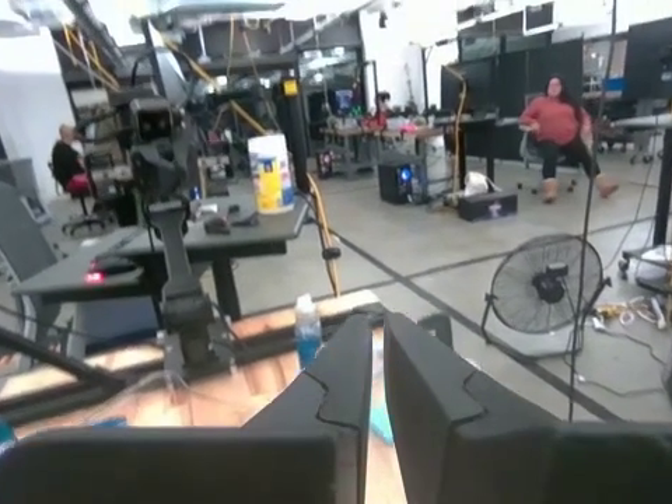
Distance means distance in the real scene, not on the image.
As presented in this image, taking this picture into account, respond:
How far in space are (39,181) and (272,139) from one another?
4746 mm

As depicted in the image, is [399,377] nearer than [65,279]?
Yes

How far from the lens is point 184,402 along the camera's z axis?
2.423ft

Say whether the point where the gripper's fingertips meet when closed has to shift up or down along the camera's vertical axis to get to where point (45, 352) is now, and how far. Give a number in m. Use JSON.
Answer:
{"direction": "down", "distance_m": 0.139}

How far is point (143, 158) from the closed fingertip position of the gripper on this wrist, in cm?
52.1

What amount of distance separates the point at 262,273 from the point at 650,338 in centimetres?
260.1

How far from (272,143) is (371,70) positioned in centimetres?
488.4

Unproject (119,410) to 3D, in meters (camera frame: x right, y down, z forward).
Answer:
(-0.352, 0.259, 0.732)

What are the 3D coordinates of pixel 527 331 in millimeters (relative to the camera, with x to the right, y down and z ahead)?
(953, 396, 2263)

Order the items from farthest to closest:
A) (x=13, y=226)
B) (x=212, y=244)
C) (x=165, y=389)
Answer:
(x=13, y=226) → (x=212, y=244) → (x=165, y=389)

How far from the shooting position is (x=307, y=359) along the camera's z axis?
2.235ft

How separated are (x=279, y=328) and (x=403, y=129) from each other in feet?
15.529

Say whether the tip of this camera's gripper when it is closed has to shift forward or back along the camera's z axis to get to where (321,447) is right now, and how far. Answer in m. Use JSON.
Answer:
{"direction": "back", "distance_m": 0.074}

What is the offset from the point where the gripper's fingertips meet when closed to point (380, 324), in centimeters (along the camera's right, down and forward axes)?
(7.7, 12.4, 79.5)

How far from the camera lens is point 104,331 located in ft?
5.405

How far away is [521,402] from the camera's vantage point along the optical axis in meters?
0.064

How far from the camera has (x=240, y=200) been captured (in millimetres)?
1533

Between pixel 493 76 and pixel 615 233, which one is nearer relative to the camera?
pixel 615 233

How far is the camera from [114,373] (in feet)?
2.558

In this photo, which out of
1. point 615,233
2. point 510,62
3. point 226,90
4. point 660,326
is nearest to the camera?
point 226,90

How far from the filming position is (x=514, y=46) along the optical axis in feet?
15.868

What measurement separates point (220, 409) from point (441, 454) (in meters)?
0.708

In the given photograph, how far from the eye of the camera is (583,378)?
6.596ft

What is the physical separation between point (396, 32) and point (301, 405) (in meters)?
6.100

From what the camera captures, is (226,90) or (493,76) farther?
(493,76)

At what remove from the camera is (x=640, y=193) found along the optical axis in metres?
4.549

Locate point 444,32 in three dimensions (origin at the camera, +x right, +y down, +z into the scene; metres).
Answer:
(1.268, -2.559, 5.320)
